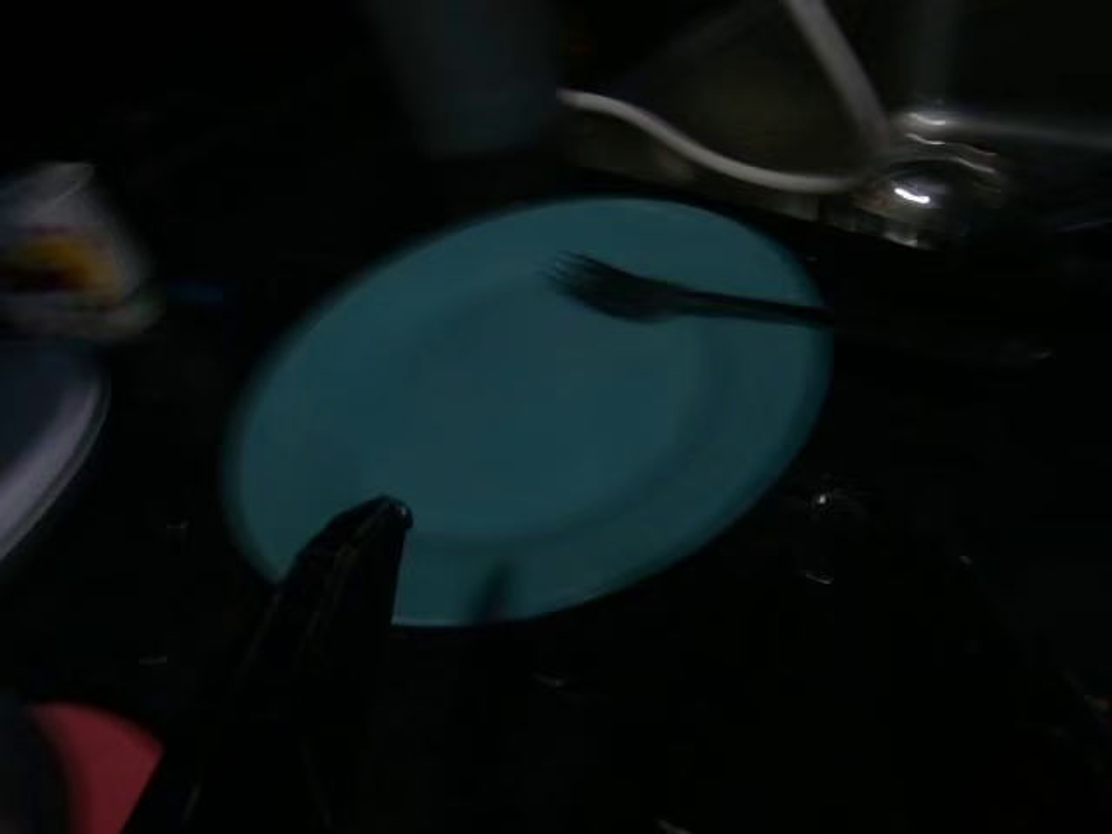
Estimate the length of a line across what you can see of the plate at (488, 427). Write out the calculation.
Real span: about 18.8 cm
Edge pixels: (231, 521), (775, 323)
Span in pixels = sqrt((775 - 231)^2 + (521 - 323)^2) = 579 px
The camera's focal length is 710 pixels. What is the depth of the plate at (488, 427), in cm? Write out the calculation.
Depth = focal length * real span / span in pixels = 710 * 18.8 / 579 = 23.1 cm
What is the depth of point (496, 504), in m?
0.217
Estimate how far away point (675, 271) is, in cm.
27.0
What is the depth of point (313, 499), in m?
0.232
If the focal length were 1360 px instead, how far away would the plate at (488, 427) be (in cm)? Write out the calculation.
Depth = focal length * real span / span in pixels = 1360 * 18.8 / 579 = 44.2 cm
